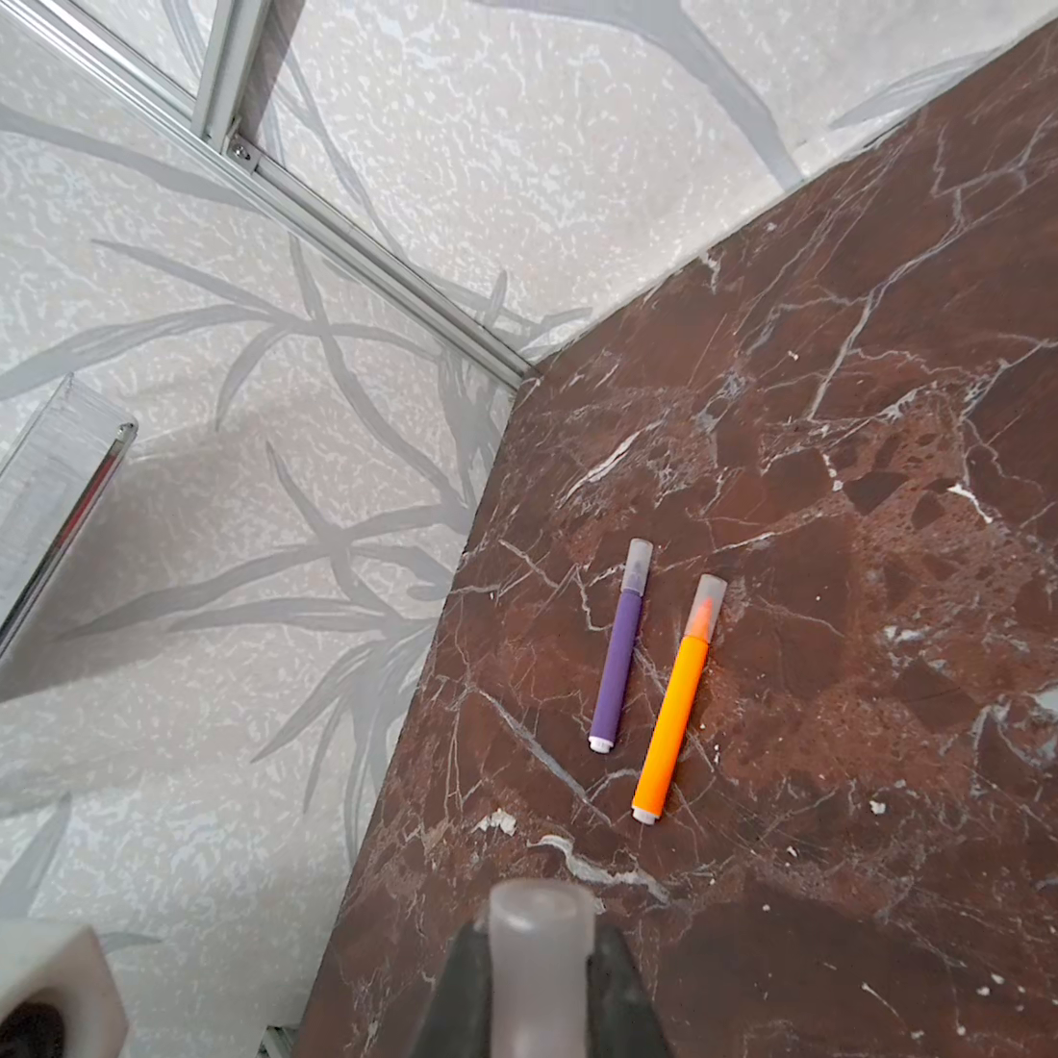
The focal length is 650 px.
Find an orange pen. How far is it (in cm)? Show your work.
Location: (679, 699)
Edges: (642, 822), (715, 577)
Size in pixels = √((715 − 642)² + (822 − 577)²) = 256 px
Real size ≈ 13.5 cm
Distance = focal length × real size ÷ size in pixels = 650 × 13.5 ÷ 256 = 34.3 cm
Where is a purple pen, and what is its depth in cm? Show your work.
Location: (615, 675)
Edges: (599, 752), (643, 540)
Size in pixels = √((643 − 599)² + (752 − 540)²) = 217 px
Real size ≈ 13.8 cm
Distance = focal length × real size ÷ size in pixels = 650 × 13.8 ÷ 217 = 41.3 cm
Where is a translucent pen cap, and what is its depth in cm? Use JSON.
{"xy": [711, 591], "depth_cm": 37.7}
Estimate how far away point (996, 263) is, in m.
0.325
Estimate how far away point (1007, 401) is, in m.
0.291
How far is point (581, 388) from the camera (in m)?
0.645
